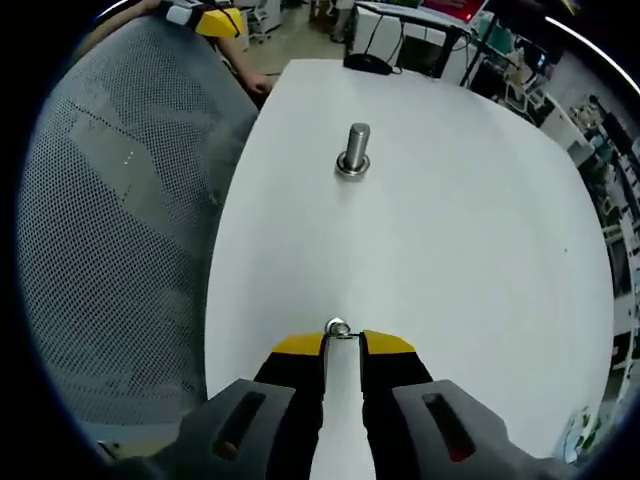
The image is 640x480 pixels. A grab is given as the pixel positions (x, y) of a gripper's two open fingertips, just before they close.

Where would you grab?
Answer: [[336, 147], [374, 152]]

